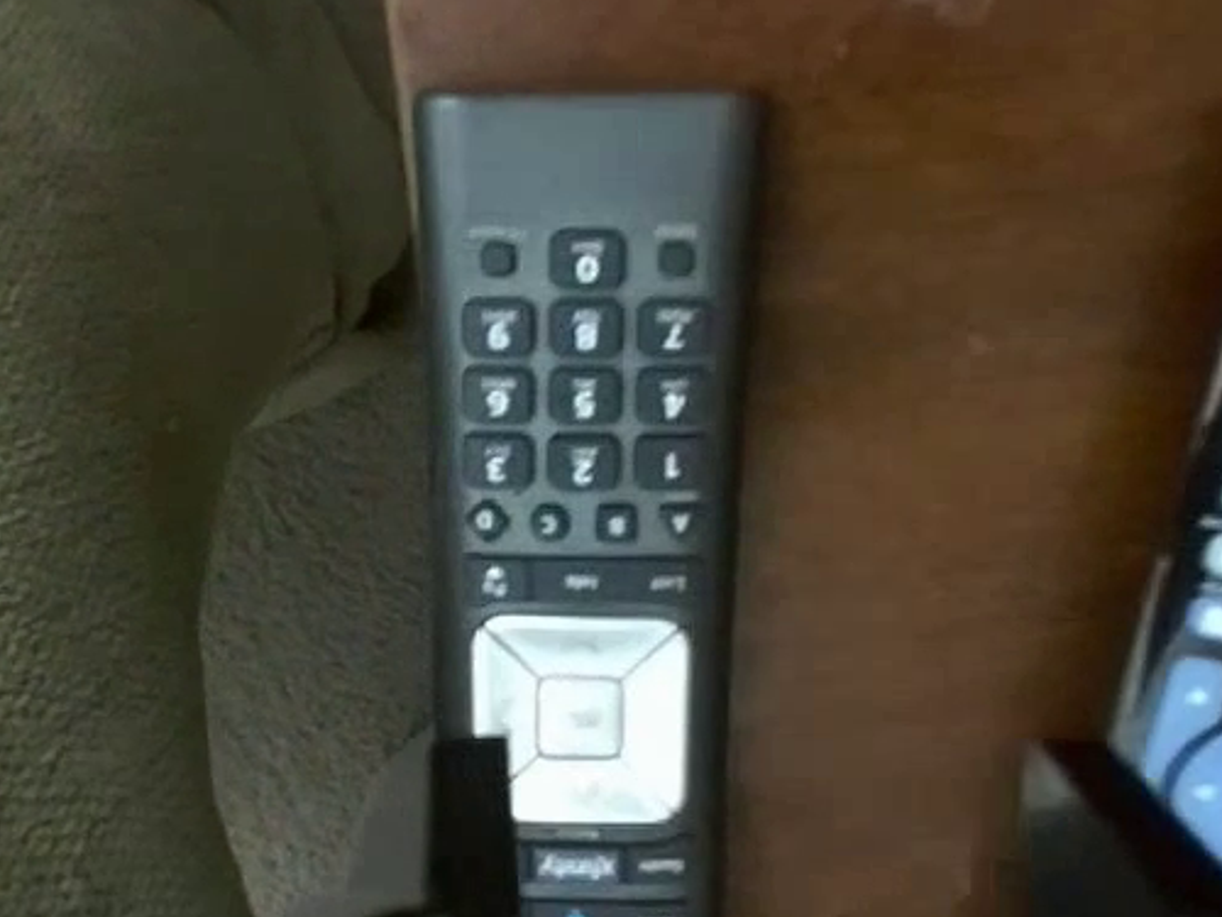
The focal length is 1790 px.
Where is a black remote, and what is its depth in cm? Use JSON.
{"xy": [590, 189], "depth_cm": 25.9}
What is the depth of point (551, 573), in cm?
27.5
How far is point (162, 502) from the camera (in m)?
0.354
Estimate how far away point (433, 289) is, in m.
0.269
